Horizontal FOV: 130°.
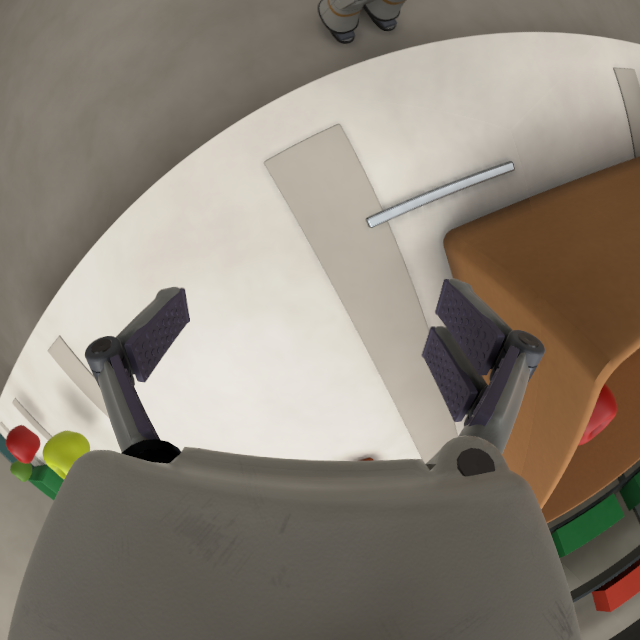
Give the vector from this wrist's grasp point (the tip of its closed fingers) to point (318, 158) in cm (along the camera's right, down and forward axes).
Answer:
(0.3, -14.3, 9.8)

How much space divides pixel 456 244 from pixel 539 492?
260 millimetres

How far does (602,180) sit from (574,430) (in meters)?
0.30

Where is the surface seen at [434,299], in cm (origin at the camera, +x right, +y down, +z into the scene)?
(13.2, -2.4, 30.7)

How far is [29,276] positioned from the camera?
1067mm

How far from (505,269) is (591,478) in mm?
443

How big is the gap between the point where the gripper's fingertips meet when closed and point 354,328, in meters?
0.20

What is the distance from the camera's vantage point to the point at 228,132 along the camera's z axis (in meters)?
0.21

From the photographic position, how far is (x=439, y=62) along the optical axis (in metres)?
0.17

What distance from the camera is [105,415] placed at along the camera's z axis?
0.44 m

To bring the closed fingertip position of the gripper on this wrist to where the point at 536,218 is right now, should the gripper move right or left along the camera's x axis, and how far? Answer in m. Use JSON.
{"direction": "right", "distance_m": 0.204}

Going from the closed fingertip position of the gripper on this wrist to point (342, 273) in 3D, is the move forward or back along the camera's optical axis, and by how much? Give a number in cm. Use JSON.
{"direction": "forward", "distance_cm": 15.8}

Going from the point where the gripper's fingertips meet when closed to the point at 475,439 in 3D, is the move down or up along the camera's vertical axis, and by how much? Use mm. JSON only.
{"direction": "down", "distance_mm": 27}

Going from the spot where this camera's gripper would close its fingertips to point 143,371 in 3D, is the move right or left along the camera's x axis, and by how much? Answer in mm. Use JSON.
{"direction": "left", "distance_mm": 62}

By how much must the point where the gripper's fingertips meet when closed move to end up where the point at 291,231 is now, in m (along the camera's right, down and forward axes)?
(-0.024, -0.083, 0.138)

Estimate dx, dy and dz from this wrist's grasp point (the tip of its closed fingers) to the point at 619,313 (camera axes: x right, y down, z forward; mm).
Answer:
(161, 1, -43)

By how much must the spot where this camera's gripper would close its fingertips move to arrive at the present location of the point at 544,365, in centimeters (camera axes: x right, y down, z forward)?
(14.4, 3.3, 0.5)

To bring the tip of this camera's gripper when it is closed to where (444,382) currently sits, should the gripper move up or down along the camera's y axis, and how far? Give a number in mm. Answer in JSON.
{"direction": "down", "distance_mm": 32}

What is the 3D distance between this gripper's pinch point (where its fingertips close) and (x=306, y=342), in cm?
20.9

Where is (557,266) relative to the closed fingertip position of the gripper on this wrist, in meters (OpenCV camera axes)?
(0.163, -0.032, 0.009)
